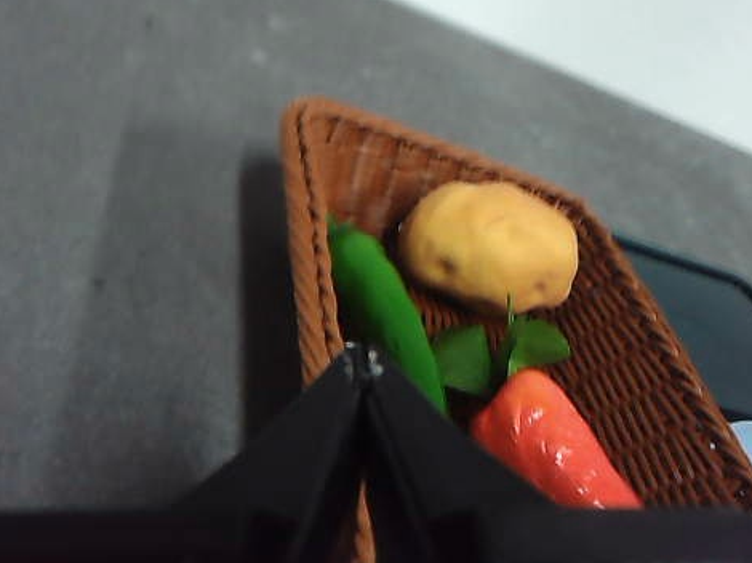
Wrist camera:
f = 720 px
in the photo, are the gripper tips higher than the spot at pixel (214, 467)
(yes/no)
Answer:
yes
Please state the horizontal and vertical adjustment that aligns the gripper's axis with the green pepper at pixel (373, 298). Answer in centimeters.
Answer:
right by 0.5 centimeters; down by 6.1 centimeters
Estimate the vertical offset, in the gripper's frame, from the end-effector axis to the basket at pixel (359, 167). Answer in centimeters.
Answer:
down by 3.3 centimeters
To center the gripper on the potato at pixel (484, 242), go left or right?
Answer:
right
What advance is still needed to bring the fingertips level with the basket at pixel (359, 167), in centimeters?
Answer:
about 24.9 centimeters
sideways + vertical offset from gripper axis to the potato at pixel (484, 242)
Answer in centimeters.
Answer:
right by 5.6 centimeters; down by 5.4 centimeters
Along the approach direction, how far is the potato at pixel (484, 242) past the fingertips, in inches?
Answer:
about 7.7 inches
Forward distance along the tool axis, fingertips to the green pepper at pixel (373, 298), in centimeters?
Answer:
about 15.3 centimeters
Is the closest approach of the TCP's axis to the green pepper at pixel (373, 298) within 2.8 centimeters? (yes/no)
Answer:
no
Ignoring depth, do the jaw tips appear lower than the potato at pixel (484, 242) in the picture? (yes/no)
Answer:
yes
